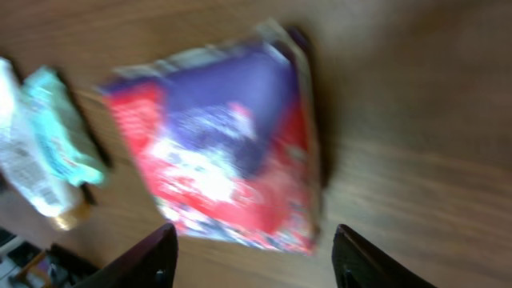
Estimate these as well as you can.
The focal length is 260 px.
Say how far the tool tip is from the pale green packet near column 74, row 162. I need it in centimetres. Return JSON.
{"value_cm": 25.1}

